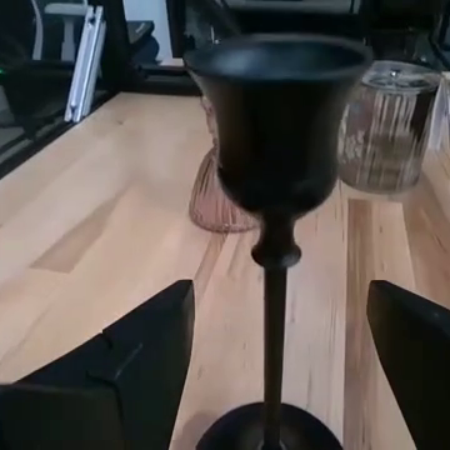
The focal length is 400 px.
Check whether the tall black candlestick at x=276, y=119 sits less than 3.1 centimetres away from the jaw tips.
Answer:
no
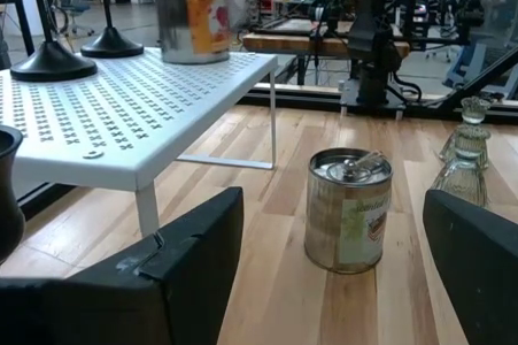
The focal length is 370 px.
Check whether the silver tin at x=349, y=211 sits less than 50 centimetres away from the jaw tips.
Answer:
yes
